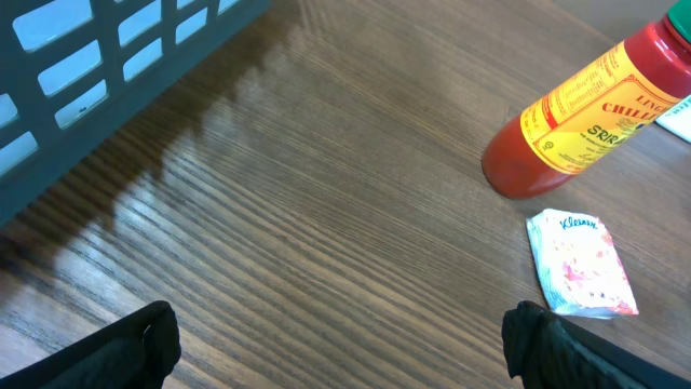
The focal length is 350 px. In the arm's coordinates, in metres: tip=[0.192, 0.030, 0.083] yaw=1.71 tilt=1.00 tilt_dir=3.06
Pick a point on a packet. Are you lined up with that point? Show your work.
Packet: pixel (584, 281)
Spot straight below the gripper: (281, 350)
Offset right in the picture: about 0.196 m
Offset up in the picture: about 0.048 m
Picture right, in the arm's axes = (cos(yaw), sin(yaw)) = (cos(1.71), sin(1.71)) = (-0.139, 0.990)
Picture up, in the arm's axes = (-sin(yaw), cos(yaw)) = (-0.990, -0.139)
Move = offset right * picture right + offset up * picture up = 0.196 * (-0.139, 0.990) + 0.048 * (-0.990, -0.139) = (-0.075, 0.187) m
New position = tip + move = (0.192, 0.030) + (-0.075, 0.187) = (0.117, 0.217) m
Distance to move = sqrt((-0.075)^2 + 0.187^2) = 0.201 m
Lined up (within 0.02 m)? 0.201 >= 0.02, so no
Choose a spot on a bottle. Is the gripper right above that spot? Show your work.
Bottle: pixel (610, 101)
Spot straight below the gripper: (281, 350)
Offset right in the picture: about 0.160 m
Offset up in the picture: about 0.130 m
Picture right, in the arm's axes = (cos(yaw), sin(yaw)) = (cos(1.71), sin(1.71)) = (-0.139, 0.990)
Picture up, in the arm's axes = (-sin(yaw), cos(yaw)) = (-0.990, -0.139)
Move = offset right * picture right + offset up * picture up = 0.160 * (-0.139, 0.990) + 0.130 * (-0.990, -0.139) = (-0.151, 0.140) m
New position = tip + move = (0.192, 0.030) + (-0.151, 0.140) = (0.041, 0.170) m
Distance to move = sqrt((-0.151)^2 + 0.140^2) = 0.206 m
Lined up (within 0.02 m)? 0.206 >= 0.02, so no
